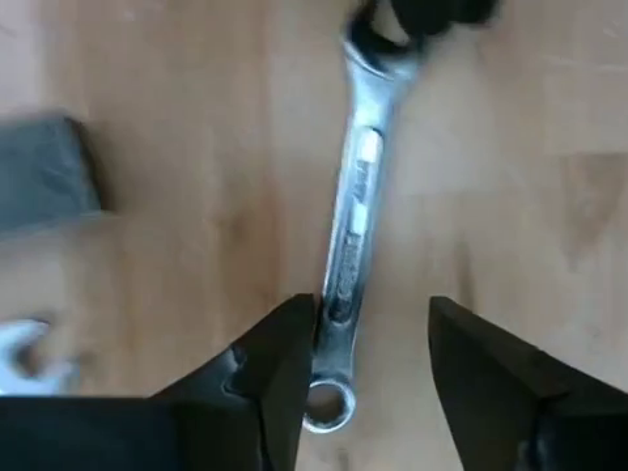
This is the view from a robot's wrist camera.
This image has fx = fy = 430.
What's the camera depth reading for the silver wrench at (355, 224), in centimetres?

Around 11.2 cm

Determine whether the spot at (365, 198) is positioned at a distance of less than 30 cm from the camera. Answer yes or no.

Yes

Find the depth of the spot at (16, 361). I need it in centimetres.

Around 10.6 cm

Is the gap between the camera and the spot at (334, 254) smaller than 8.1 cm? Answer yes or no.

No

nearer the camera? the spot at (501, 380) or the spot at (340, 432)

The spot at (501, 380)

Estimate depth: the spot at (380, 366). I need it in centimetres.

Around 11.6 cm

If I'm looking through this camera, how far away is the spot at (135, 219), in centimetres?

Around 10.7 cm

